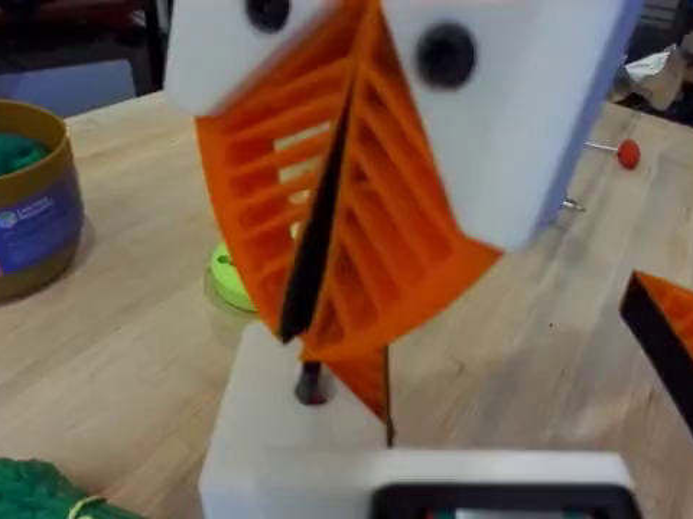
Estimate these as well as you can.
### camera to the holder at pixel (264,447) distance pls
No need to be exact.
Depth: 12 centimetres.

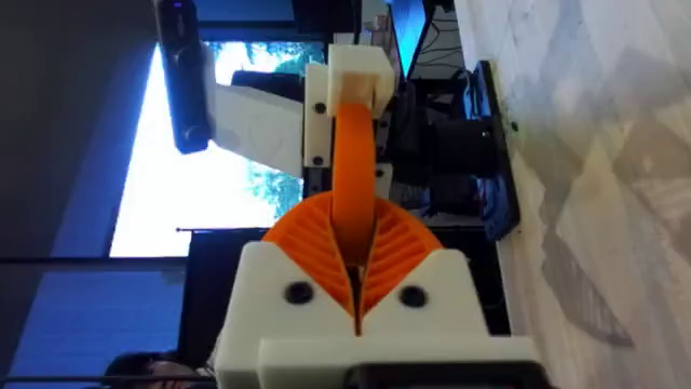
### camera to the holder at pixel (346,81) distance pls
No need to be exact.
Depth: 20 centimetres.

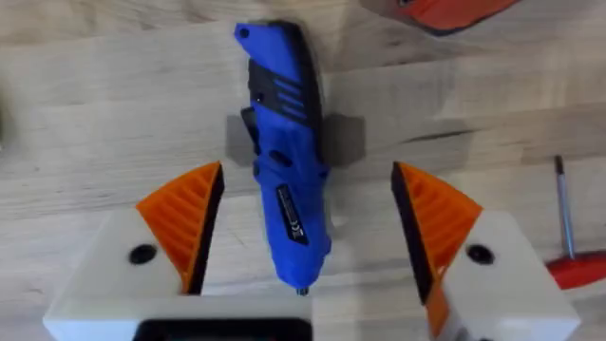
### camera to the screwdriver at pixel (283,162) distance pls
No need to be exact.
Depth: 25 centimetres.

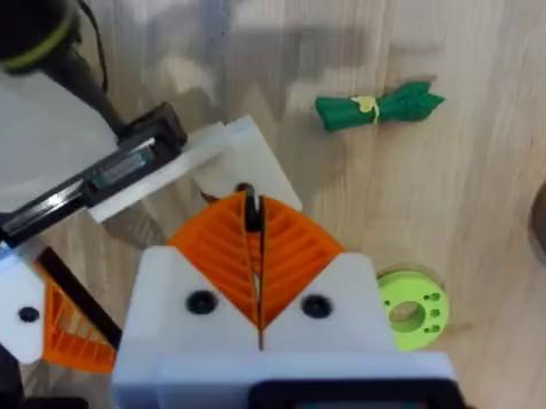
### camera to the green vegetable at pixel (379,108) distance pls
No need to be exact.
Depth: 35 centimetres.

